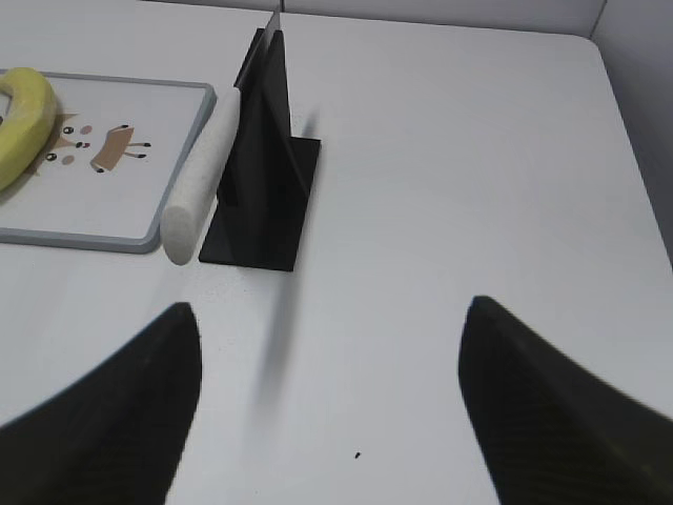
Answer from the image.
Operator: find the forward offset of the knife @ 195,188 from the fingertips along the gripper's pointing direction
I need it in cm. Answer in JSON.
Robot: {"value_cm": 15.9}
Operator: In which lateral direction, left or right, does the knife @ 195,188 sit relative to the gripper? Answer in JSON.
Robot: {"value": "left"}
